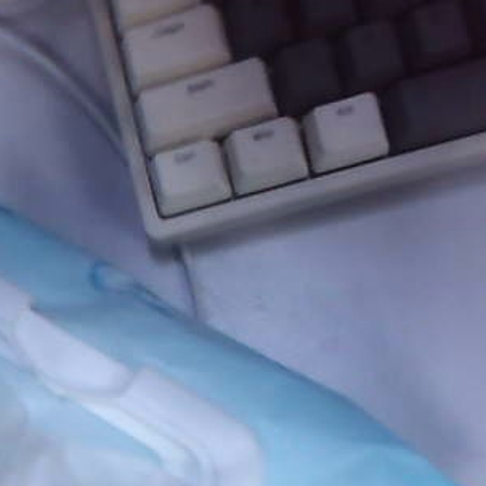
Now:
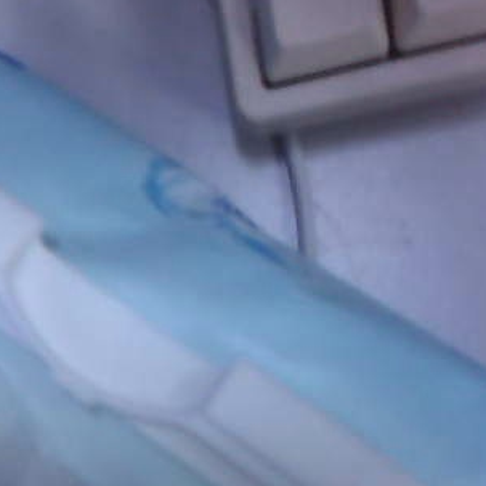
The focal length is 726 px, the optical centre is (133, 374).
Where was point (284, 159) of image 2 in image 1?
[181, 261]
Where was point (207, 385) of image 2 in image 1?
[126, 379]
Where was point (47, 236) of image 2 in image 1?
[33, 306]
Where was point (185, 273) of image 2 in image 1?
[112, 321]
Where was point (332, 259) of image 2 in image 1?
[217, 319]
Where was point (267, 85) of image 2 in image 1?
[161, 217]
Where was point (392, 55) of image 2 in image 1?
[234, 197]
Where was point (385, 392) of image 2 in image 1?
[228, 380]
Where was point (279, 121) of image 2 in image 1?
[171, 238]
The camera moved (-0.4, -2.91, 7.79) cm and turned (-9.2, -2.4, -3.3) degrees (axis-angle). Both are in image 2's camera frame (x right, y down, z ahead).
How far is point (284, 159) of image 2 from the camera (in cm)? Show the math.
Same point in image 1: (181, 261)
Lens distortion: small
Corrected for the turn = (181, 261) rotated by (9.2, 2.4, 3.3) degrees = (224, 141)
Shift in x = 224 - 284 = -60 px
Pixels from centre = 224 - 133 = 91 px
Depth = (focal length * move right - pixels from centre * move ahead) / shift = (726 * (-0.4) - 91 * 7.79) / (-60) = (-290.4 - 708.89) / (-60) = -999.29 / (-60) = 16.7 cm
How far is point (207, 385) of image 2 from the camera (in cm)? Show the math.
Same point in image 1: (126, 379)
Lens distortion: small
Corrected for the turn = (126, 379) rotated by (9.2, 2.4, 3.3) degrees = (160, 262)
Shift in y = 262 - 385 = -123 px
Pixels from centre = 262 - 374 = -112 px
Depth = (focal length * move down - pixels from centre * move ahead) / shift = (726 * (-2.91) - (-112) * 7.79) / (-123) = (-2112.66 - (-872.48)) / (-123) = -1240.18 / (-123) = 10.1 cm
